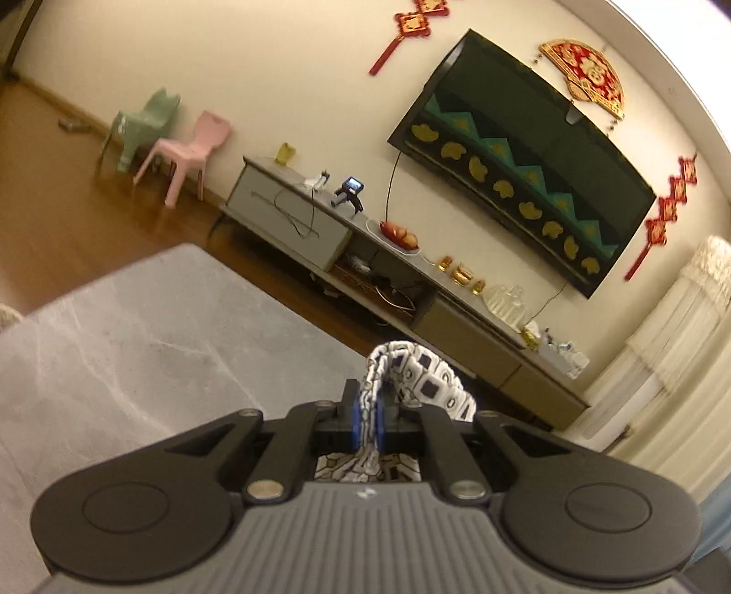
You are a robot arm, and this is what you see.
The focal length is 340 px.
> Check if the spot at <564, 103> is closer to camera than the spot at <624, 376>.
yes
> Please compare the spot at <534, 409> and the spot at <443, 568> and say which is nearer to the camera.
the spot at <443, 568>
> Give me the range from the camera to the spot at <282, 200>.
about 1.65 meters
> the spot at <333, 132> further than 3 meters from cam
no
> Could you tell me how far apart the spot at <443, 568> and the spot at <617, 121> really are?
about 2.52 meters
> What distance separates the spot at <617, 121> from the camera?
about 1.50 meters
